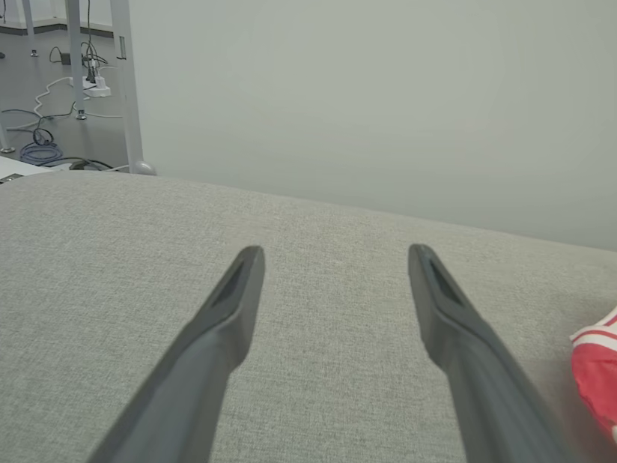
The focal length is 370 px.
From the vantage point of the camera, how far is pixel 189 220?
35.3 centimetres

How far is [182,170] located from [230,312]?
670 mm

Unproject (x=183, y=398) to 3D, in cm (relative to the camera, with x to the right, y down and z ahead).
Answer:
(-2.2, 2.9, 6.4)

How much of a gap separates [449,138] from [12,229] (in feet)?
1.913

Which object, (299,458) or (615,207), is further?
(615,207)

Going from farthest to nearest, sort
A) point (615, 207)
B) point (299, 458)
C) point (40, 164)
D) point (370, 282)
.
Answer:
1. point (40, 164)
2. point (615, 207)
3. point (370, 282)
4. point (299, 458)

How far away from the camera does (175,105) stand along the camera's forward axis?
24.70 inches

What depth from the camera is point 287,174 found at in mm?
673

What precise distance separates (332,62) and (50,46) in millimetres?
2511

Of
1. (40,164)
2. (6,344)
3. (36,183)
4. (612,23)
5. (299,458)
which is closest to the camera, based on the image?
(299,458)

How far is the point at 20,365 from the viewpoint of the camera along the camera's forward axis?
0.212m

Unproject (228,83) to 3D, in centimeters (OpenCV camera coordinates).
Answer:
(-12.8, -23.9, 59.3)

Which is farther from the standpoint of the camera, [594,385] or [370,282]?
[370,282]

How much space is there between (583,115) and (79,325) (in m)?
0.699

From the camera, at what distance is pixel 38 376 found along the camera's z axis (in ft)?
0.678

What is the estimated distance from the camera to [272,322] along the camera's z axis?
0.258m

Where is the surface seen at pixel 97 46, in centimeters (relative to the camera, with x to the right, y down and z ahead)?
(-126.3, -111.3, 220.0)

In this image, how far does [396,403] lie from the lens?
219mm

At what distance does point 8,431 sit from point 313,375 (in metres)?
0.162

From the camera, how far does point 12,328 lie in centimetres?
23.1

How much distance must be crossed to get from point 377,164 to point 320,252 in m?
0.351

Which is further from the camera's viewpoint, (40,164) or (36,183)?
(40,164)

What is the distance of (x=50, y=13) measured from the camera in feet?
7.939
